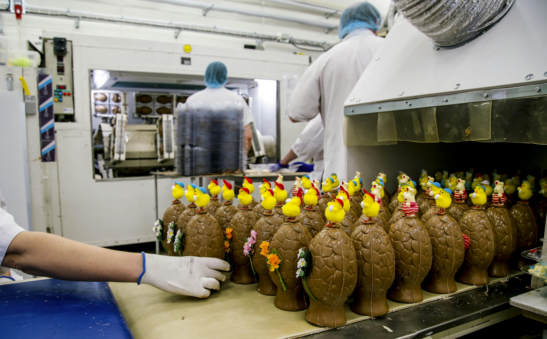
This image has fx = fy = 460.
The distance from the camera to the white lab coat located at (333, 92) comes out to 7.6 ft.
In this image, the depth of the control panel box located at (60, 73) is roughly 10.1 ft.
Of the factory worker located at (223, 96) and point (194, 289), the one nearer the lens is point (194, 289).
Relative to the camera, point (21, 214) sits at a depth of 7.9 ft.
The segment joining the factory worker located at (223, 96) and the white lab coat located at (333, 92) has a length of 3.6 ft.
